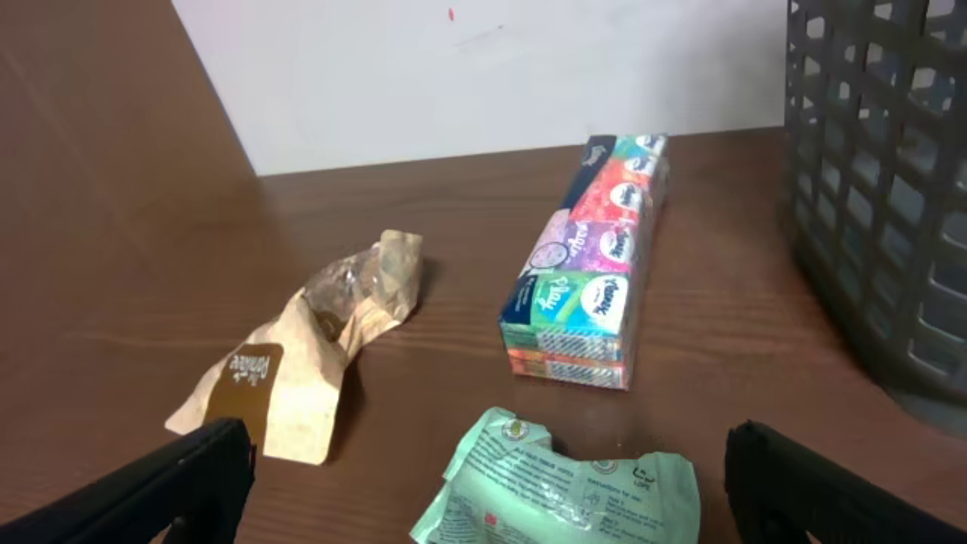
Getting the TCP in line with the crumpled mint-green packet @ <567, 484> takes 0.033 metres right and 0.090 metres down.
In the gripper's forward direction, the gap from the tips to the crumpled mint-green packet @ <567, 484> measures 0.068 metres.
